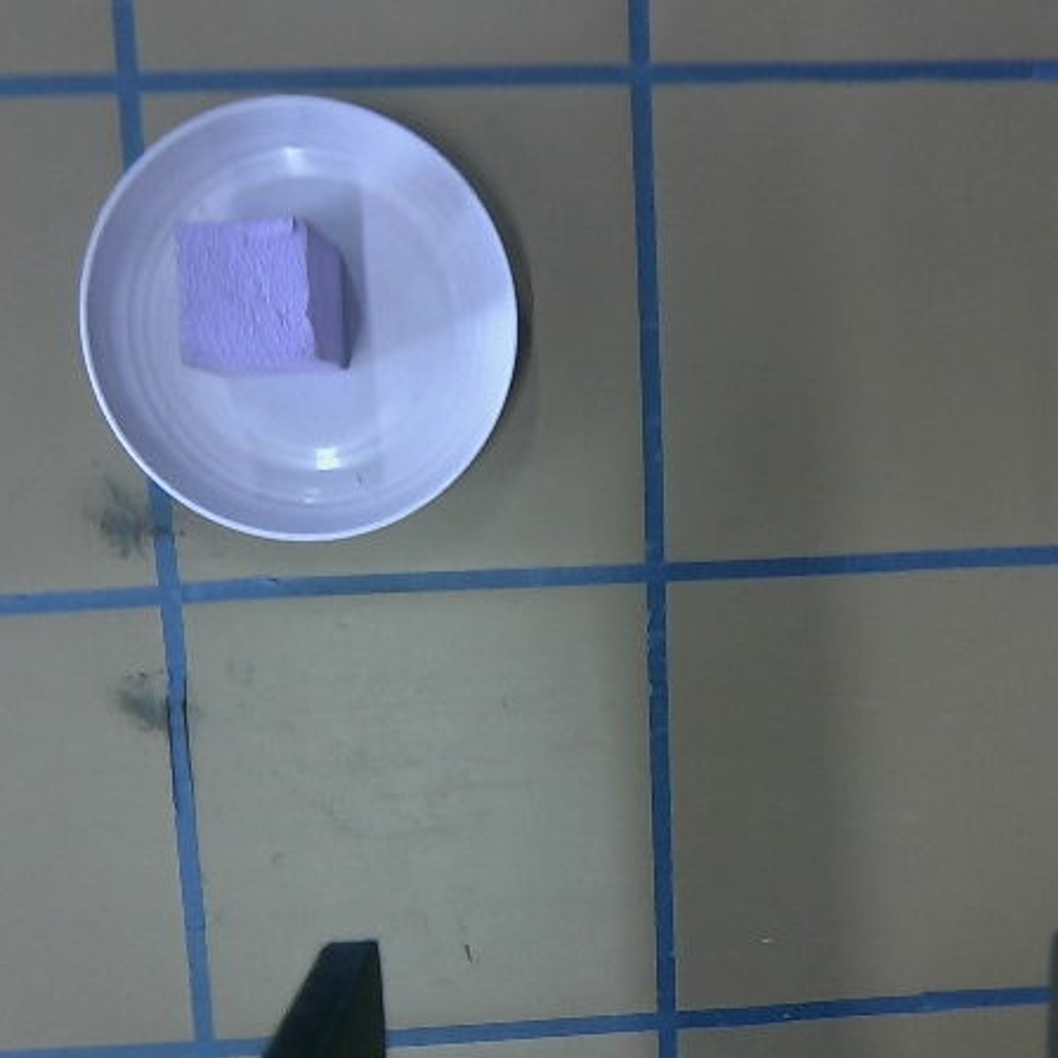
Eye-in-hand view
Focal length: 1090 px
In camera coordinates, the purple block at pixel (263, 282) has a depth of 0.461 m.
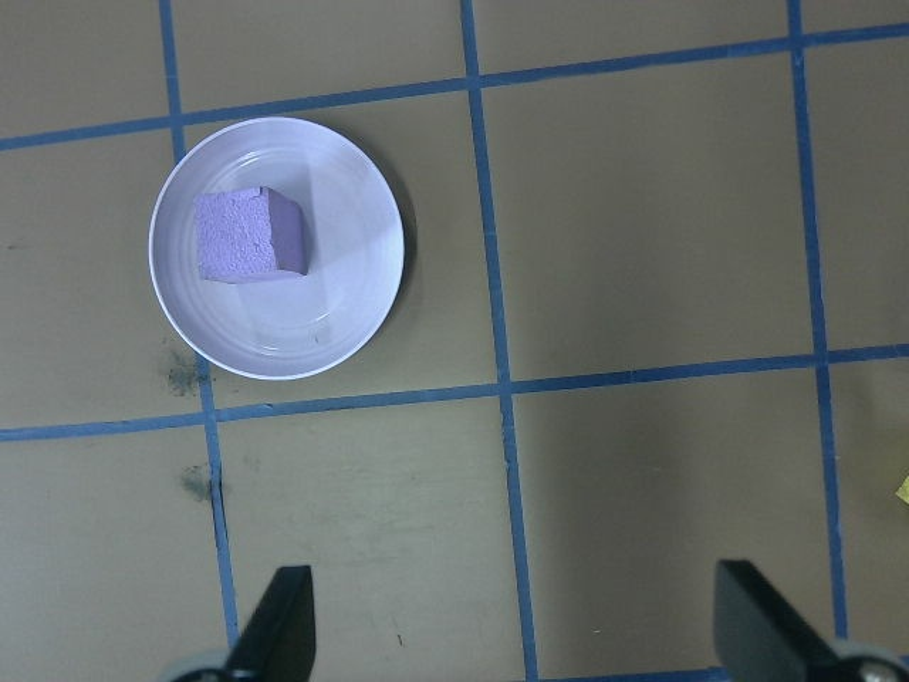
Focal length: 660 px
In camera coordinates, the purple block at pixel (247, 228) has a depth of 0.459 m.
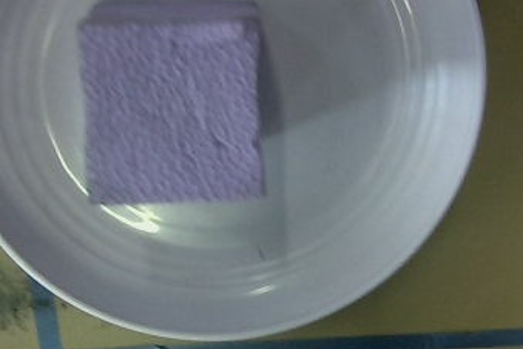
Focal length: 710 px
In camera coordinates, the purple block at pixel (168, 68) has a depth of 0.216 m.
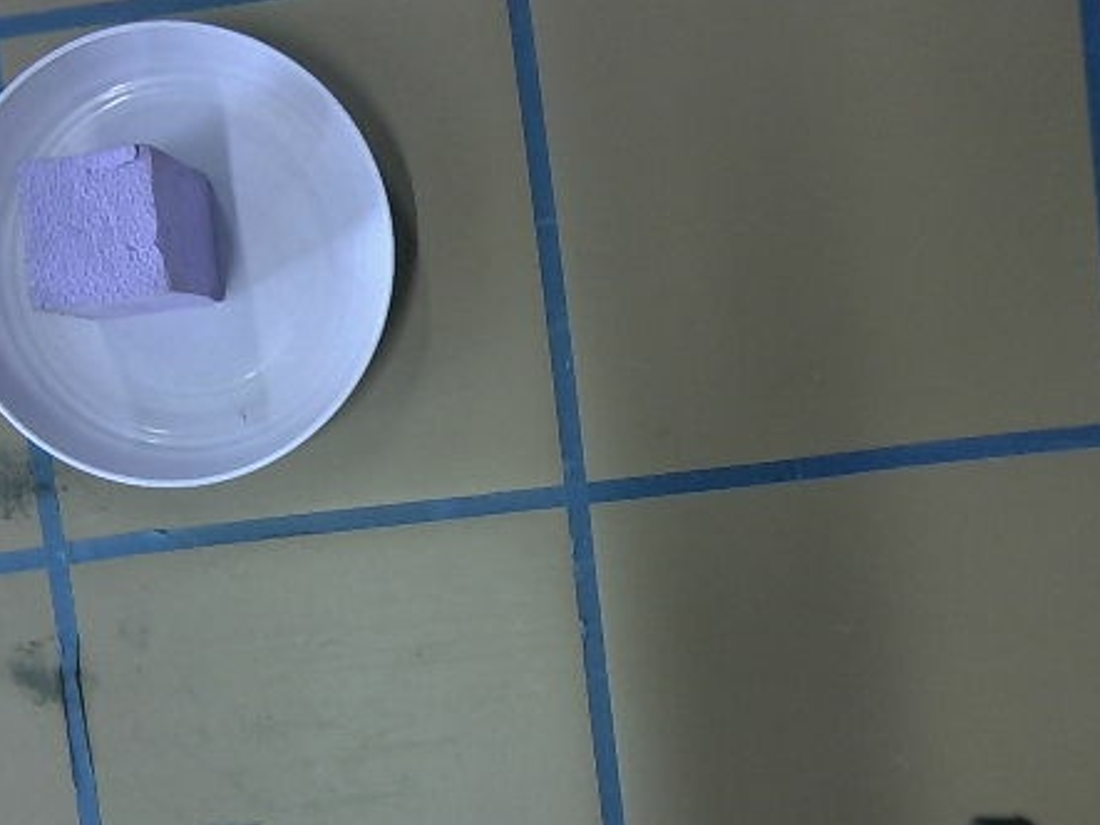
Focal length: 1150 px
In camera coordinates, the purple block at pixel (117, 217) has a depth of 0.451 m.
